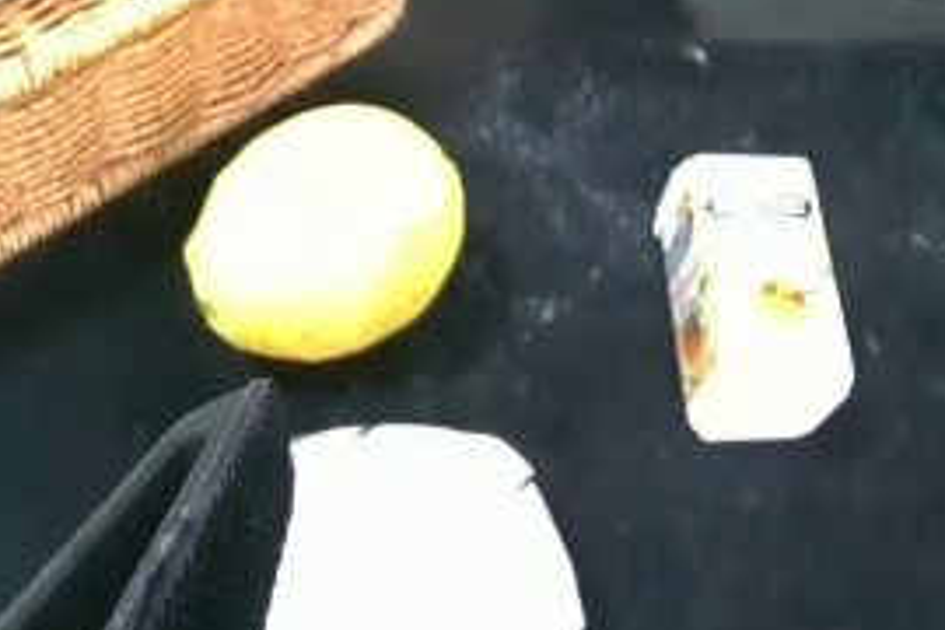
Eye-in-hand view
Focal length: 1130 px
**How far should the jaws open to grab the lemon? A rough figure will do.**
around 0.08 m

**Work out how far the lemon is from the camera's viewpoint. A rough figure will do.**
around 0.30 m

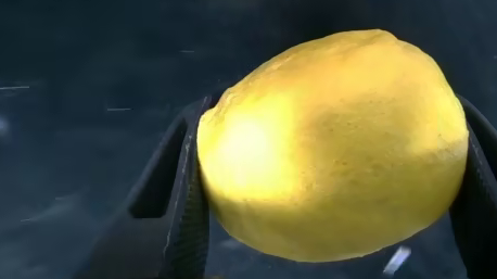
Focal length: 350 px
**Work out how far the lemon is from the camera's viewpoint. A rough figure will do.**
around 0.07 m

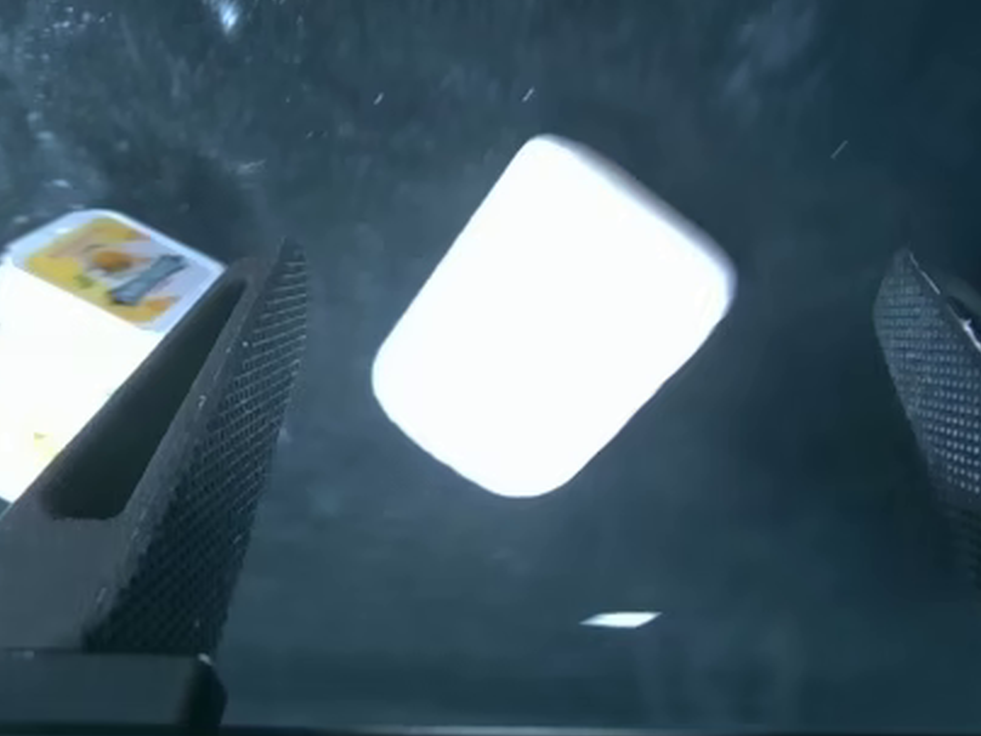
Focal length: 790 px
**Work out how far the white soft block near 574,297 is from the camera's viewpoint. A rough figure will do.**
around 0.18 m

